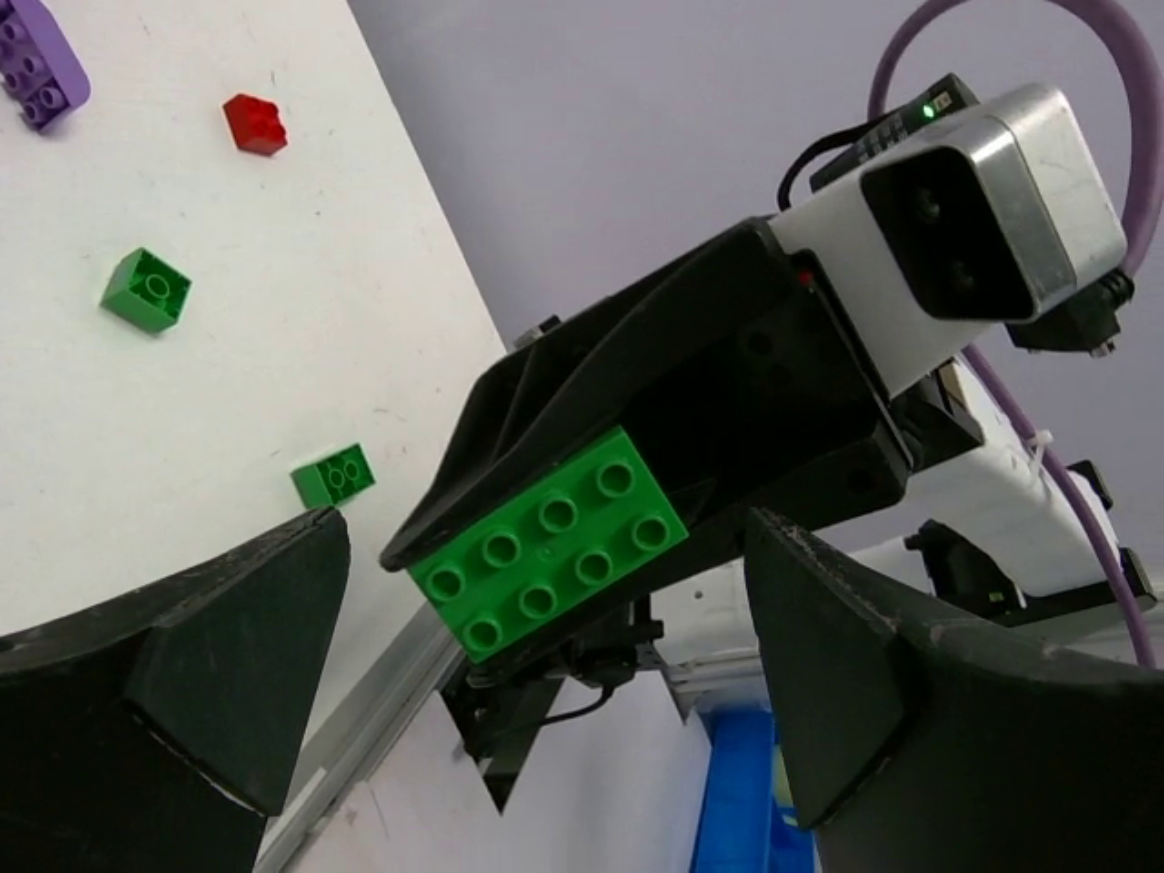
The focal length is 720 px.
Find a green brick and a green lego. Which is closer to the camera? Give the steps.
Green brick: at (595, 519), depth ≈ 17.3 cm
Green lego: at (333, 481), depth ≈ 47.4 cm
Comparison: 17.3 < 47.4
Closer to the camera: green brick
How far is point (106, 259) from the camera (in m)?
0.389
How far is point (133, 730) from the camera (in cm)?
7.8
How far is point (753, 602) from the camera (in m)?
0.140
